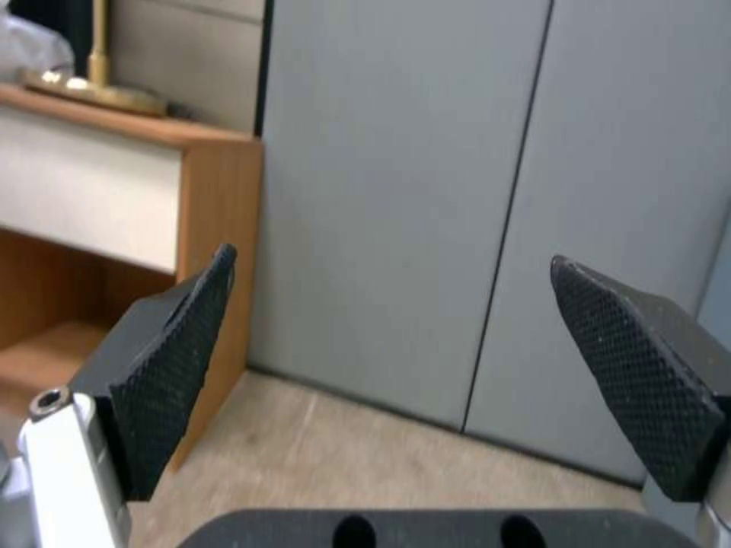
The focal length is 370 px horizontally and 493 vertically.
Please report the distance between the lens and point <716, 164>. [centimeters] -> 71.6 cm
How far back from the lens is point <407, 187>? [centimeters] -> 78.2 cm
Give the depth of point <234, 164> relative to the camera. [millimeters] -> 662 mm
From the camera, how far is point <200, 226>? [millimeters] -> 576 mm
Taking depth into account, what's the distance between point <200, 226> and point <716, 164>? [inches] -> 38.2 in
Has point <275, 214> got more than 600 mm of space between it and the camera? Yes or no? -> yes
